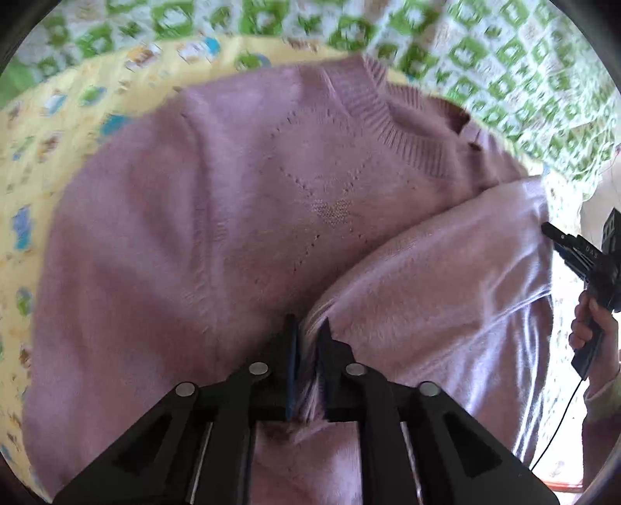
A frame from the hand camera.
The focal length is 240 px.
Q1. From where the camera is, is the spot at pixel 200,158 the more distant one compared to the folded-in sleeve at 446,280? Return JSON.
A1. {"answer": false}

